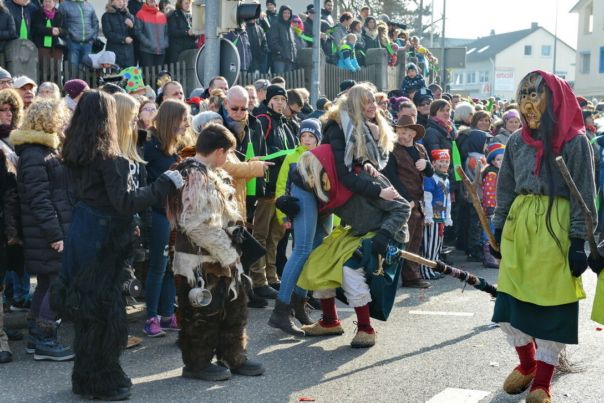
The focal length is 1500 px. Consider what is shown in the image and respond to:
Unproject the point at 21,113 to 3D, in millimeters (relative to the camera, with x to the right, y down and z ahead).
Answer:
(-2325, -726, 12458)

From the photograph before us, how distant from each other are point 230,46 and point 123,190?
9.00 metres

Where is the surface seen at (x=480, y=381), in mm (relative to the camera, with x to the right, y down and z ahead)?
(1175, 1190, 9919)

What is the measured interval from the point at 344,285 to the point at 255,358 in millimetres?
1004

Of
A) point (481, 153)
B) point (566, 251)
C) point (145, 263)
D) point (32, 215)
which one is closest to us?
point (566, 251)

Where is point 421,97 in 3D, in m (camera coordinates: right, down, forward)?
(1.65, -1.43, 20.69)

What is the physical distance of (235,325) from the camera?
983 centimetres

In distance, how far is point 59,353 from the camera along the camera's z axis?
10.8 meters

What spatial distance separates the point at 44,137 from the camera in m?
10.9

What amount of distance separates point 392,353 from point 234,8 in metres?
7.29

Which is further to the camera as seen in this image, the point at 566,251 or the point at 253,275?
the point at 253,275

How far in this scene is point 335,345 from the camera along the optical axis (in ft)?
38.6

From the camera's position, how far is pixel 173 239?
12032 mm

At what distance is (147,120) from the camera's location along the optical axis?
44.8 ft

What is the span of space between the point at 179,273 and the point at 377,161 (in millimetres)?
2763

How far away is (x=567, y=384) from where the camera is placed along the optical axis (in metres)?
9.80

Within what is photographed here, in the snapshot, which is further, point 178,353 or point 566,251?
point 178,353

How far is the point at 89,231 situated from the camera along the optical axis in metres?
9.25

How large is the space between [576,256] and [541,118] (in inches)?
38.4

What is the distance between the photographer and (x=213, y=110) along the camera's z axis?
1652 cm

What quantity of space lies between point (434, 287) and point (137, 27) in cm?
1022

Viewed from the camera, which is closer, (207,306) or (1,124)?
(207,306)

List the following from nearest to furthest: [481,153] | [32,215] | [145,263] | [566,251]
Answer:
[566,251] < [32,215] < [145,263] < [481,153]
